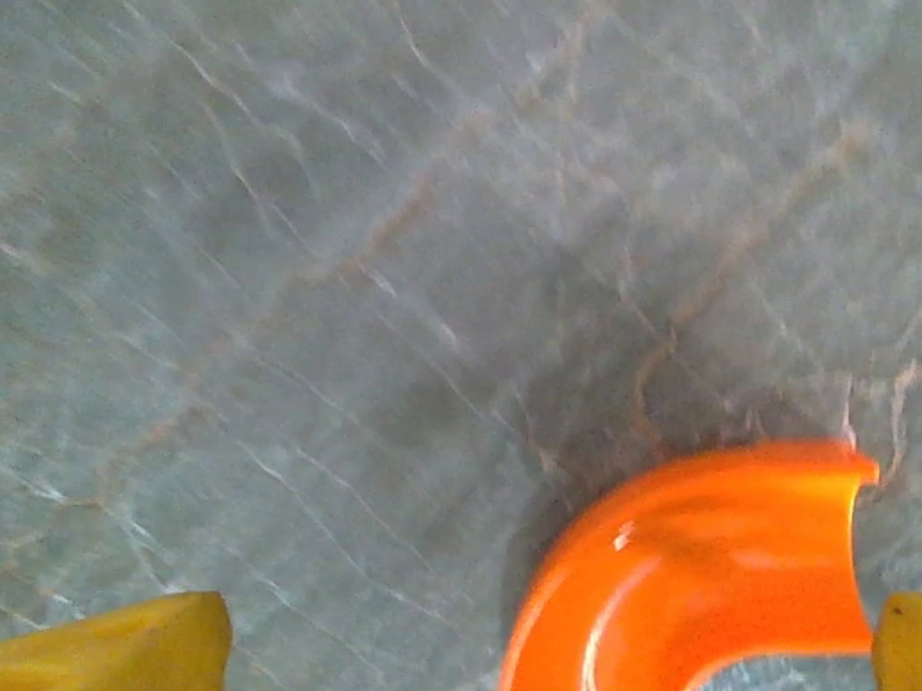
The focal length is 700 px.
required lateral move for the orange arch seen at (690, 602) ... right
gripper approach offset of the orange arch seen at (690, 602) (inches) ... 0.9
